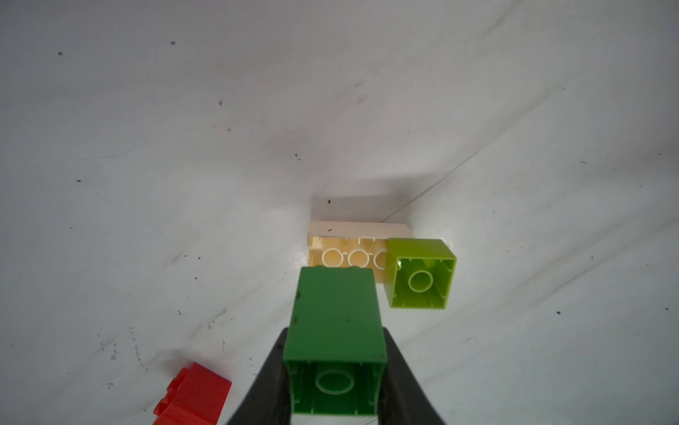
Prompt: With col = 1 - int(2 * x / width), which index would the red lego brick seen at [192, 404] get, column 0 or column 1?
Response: Column 1.

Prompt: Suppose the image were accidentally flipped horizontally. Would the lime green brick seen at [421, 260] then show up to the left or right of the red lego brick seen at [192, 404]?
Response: Left.

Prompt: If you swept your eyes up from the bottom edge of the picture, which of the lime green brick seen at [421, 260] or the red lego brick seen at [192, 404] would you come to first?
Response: The red lego brick.

